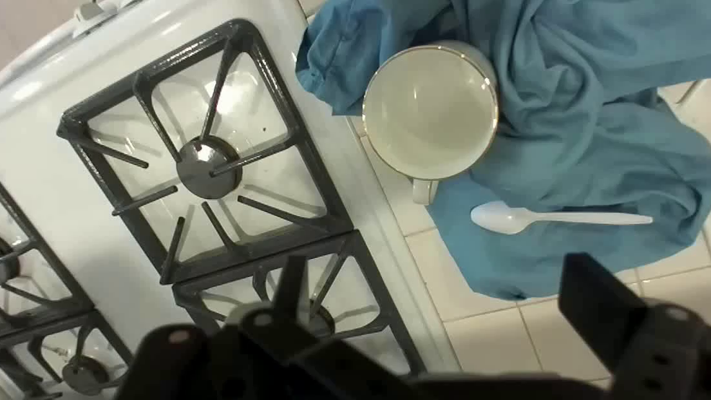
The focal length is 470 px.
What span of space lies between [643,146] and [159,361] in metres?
0.378

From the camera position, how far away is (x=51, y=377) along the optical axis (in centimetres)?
75.7

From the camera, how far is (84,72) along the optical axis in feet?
1.626

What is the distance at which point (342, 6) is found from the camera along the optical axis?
361mm

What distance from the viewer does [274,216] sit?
53.0 centimetres

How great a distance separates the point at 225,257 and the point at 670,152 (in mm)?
454

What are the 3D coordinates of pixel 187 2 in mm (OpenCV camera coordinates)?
(-155, -181, 438)

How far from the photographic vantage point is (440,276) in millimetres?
497

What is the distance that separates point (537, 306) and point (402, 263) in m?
0.144

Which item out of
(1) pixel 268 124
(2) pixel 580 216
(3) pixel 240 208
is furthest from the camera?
(3) pixel 240 208

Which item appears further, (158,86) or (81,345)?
(81,345)

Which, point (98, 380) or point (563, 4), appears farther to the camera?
point (98, 380)

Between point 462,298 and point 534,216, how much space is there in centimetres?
13.3

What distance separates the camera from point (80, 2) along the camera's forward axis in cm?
48.0

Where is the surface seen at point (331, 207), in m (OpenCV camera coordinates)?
(-0.025, 0.008, 0.492)

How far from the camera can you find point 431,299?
0.515 metres

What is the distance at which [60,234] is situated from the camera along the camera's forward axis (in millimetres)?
609

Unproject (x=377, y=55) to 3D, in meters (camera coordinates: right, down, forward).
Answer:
(0.017, -0.112, 0.371)

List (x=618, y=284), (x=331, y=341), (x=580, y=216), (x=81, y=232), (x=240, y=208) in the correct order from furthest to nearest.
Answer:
1. (x=81, y=232)
2. (x=240, y=208)
3. (x=580, y=216)
4. (x=618, y=284)
5. (x=331, y=341)

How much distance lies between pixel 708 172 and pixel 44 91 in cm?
63.6

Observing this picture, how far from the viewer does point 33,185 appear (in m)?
0.582

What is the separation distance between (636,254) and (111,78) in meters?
0.525

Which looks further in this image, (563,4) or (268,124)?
(268,124)
